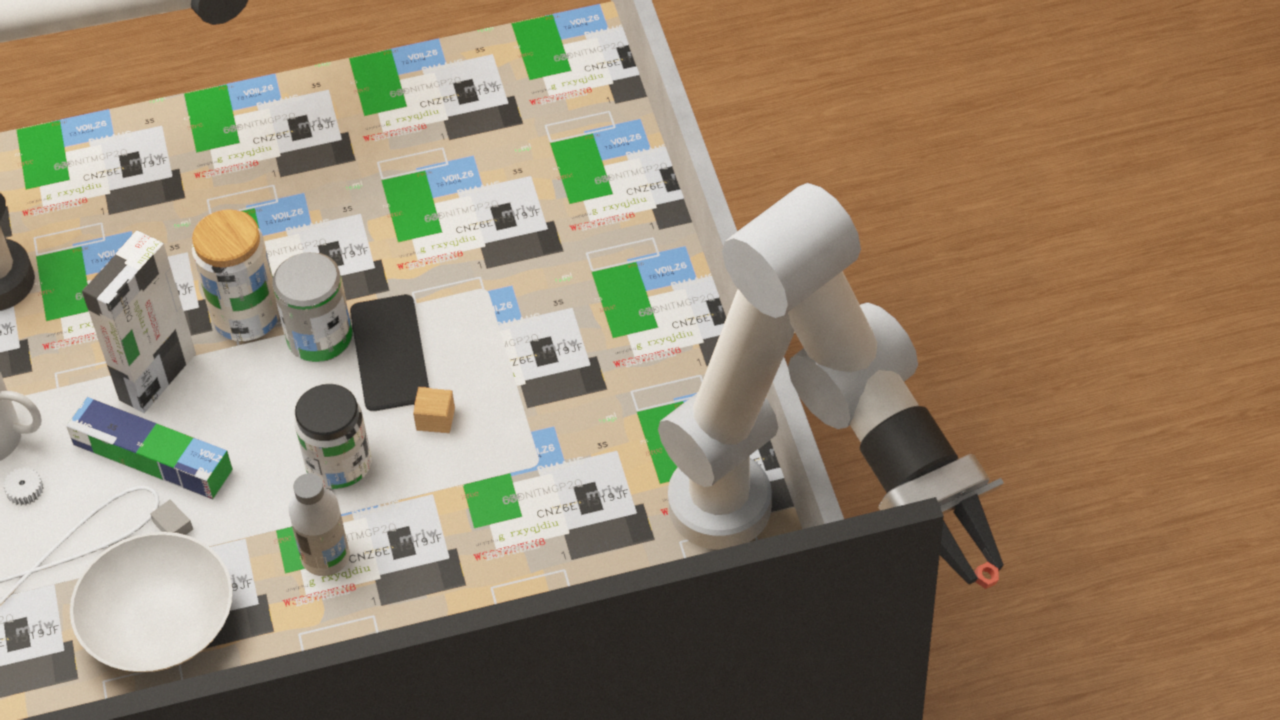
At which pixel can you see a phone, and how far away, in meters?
(388,351), 2.848 meters

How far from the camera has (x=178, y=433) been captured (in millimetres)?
2756

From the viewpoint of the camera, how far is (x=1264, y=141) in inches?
153.85

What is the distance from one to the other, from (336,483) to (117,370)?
0.27m

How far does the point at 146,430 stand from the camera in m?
2.76

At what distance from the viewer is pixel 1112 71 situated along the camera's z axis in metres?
4.00

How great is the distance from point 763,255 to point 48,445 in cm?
97.4

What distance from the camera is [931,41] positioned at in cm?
405.7

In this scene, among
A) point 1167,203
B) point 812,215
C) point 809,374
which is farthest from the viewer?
point 1167,203

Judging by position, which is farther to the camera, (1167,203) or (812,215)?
(1167,203)

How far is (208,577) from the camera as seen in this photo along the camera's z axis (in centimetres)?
266.4

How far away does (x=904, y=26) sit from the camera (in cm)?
407.9

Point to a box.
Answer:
[139, 321]

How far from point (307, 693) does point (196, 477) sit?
676 millimetres

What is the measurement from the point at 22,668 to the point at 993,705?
1311mm

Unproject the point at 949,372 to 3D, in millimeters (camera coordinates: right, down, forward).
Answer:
(441, 18, 3671)

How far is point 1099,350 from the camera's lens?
3685 millimetres

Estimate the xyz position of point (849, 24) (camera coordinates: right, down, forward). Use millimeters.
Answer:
(332, -532, 4086)

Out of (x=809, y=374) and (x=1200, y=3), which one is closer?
(x=809, y=374)
